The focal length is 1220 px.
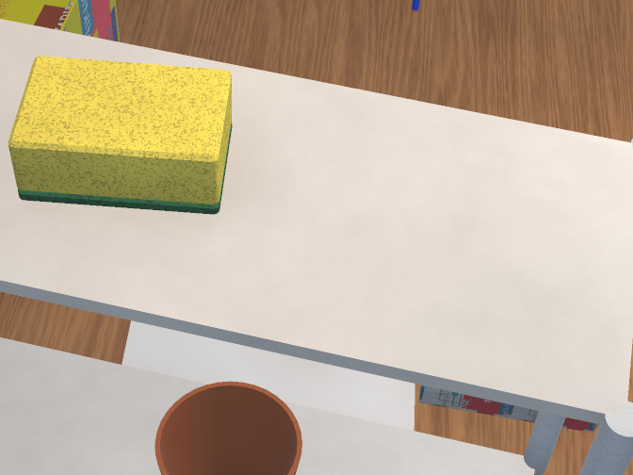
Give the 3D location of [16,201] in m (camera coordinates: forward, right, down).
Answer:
(0.568, -0.140, -0.017)

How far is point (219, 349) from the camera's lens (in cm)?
90.4

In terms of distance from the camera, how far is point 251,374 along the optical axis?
0.890 metres

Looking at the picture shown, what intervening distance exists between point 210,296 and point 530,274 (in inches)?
5.73

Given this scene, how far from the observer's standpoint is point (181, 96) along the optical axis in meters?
0.564

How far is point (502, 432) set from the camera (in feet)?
2.850

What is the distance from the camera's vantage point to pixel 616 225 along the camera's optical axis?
1.889ft

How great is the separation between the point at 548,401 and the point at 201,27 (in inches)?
28.11

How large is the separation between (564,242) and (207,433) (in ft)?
0.993

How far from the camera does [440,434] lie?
86.5 cm

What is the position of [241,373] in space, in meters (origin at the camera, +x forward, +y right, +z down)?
(0.890, -0.055, 0.100)

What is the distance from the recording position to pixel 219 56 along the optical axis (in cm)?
111.6

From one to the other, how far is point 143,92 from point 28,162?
62 millimetres

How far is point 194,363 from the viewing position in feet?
2.934

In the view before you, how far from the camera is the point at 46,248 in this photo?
0.551 meters

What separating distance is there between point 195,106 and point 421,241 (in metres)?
0.122

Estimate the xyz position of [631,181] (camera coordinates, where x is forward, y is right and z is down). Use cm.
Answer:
(59.5, 15.4, -2.7)
